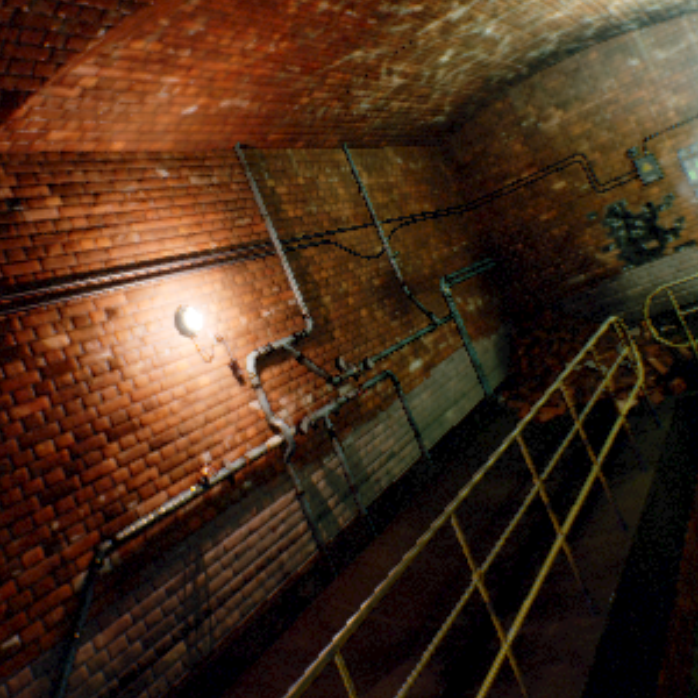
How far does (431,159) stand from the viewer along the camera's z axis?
38.4 ft

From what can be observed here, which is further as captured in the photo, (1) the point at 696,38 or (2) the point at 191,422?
(1) the point at 696,38

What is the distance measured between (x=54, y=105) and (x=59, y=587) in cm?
311

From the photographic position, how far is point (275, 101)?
6.92 metres

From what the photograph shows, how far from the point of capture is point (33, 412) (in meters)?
4.78

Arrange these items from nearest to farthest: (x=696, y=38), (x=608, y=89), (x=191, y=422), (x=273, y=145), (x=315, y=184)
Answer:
(x=191, y=422) → (x=273, y=145) → (x=315, y=184) → (x=696, y=38) → (x=608, y=89)

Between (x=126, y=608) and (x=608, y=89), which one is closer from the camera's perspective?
(x=126, y=608)

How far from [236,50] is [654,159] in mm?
7284

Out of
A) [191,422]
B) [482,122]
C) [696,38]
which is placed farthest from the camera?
[482,122]

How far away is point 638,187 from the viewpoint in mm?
10881

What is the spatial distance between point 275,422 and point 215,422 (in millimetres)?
607

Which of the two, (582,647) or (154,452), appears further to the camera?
(154,452)

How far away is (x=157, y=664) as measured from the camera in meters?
5.03

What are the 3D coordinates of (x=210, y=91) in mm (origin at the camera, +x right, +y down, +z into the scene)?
(-1173, -2186, 6025)

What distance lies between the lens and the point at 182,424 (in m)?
5.77

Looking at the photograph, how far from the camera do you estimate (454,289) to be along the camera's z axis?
10759 millimetres

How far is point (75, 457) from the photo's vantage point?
4941 millimetres

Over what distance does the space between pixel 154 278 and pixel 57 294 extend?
2.97 feet

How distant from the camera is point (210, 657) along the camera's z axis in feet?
17.3

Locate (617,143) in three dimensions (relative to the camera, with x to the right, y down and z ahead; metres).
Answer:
(4.00, -3.12, 10.85)

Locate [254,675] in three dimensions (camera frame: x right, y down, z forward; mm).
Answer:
(-648, 2167, 5366)

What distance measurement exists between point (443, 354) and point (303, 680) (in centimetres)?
715

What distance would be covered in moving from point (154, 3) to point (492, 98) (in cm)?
806
